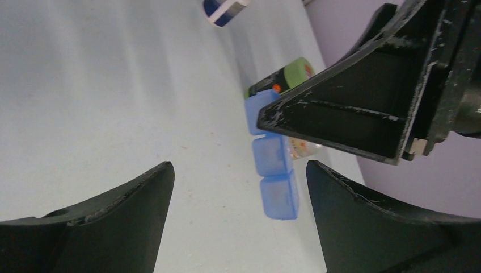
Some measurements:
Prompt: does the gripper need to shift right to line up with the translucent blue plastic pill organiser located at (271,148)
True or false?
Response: True

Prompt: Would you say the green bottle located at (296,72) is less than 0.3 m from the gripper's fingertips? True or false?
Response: True

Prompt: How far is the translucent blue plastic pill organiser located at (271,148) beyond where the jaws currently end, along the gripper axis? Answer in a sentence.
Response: In the pointing direction, the distance still to close between the jaws and the translucent blue plastic pill organiser located at (271,148) is 1.6 cm.

